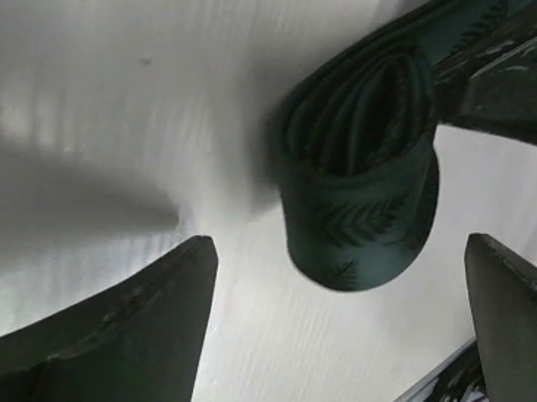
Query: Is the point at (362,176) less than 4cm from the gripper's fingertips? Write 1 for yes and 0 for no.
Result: 1
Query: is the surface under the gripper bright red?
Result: no, it's pale grey-white
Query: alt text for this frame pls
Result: A dark green band with a leafy pattern, rolled or folded over, on a pale surface near a gripper.
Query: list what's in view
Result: folded or rolled patterned band, pale surface, dark gripper parts
